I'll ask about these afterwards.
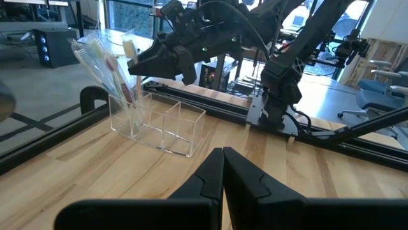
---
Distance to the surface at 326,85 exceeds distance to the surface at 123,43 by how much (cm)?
370.4 centimeters
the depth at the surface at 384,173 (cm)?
43.5 centimeters
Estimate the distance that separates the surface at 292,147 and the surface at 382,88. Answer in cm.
241.5 centimeters
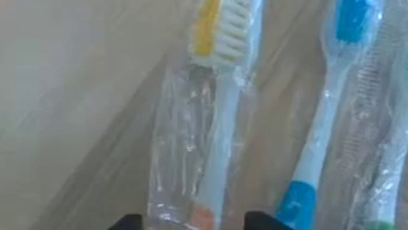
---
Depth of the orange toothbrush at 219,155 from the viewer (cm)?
12.4 centimeters
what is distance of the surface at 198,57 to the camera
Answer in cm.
12.5 centimeters
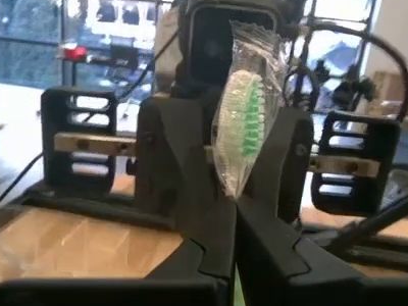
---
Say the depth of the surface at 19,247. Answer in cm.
39.9 centimeters
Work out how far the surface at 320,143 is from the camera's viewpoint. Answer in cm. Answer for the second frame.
12.9 centimeters
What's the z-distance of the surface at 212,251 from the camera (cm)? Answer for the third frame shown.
6.8 centimeters
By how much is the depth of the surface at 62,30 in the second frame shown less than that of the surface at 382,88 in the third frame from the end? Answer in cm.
204.9 centimeters
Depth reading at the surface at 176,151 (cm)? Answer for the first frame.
40.1 centimeters
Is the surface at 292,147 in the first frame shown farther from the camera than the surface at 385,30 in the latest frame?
Nope
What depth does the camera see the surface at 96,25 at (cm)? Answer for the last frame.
403.4 centimeters
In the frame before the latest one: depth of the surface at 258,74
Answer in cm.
12.8 centimeters
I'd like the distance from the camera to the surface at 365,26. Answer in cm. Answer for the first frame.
340.2 centimeters
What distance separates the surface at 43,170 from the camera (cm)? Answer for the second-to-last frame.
11.5 centimeters
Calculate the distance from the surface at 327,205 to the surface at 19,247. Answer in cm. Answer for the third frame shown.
36.9 centimeters
